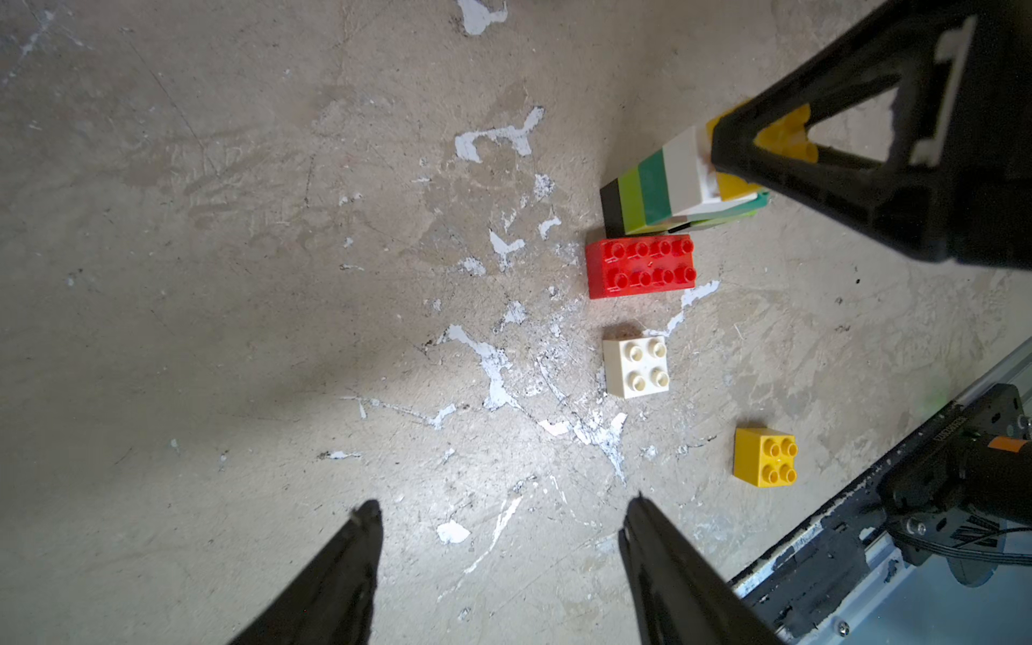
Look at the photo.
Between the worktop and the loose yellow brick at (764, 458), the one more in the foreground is the worktop.
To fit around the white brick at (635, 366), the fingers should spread 3.7 cm.
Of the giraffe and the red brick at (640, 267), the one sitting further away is the red brick.
